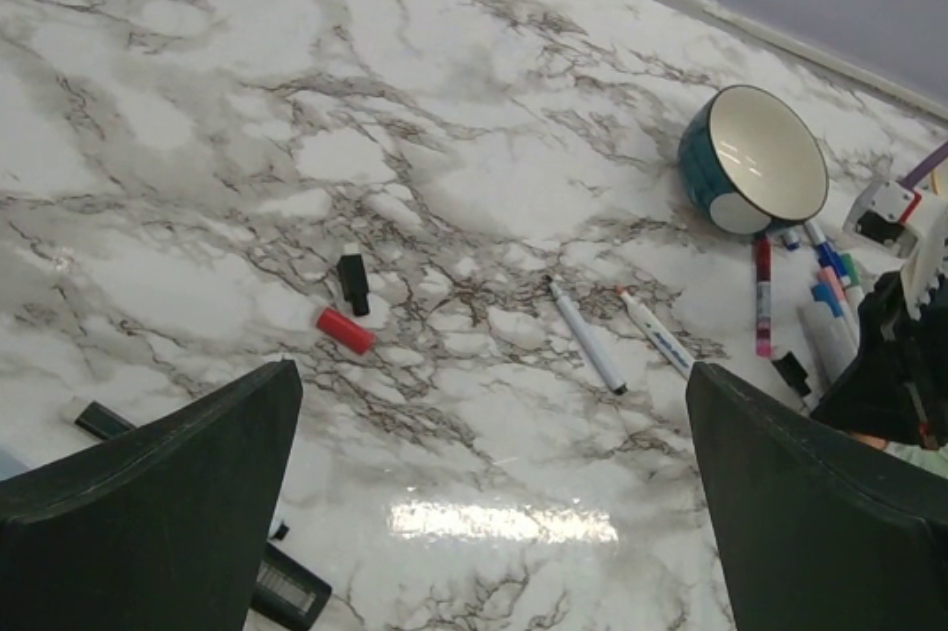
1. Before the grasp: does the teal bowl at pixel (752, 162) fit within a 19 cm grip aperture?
Yes.
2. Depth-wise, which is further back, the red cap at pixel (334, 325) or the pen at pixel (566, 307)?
The pen.
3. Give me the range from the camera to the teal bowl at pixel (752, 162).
51.4 cm.
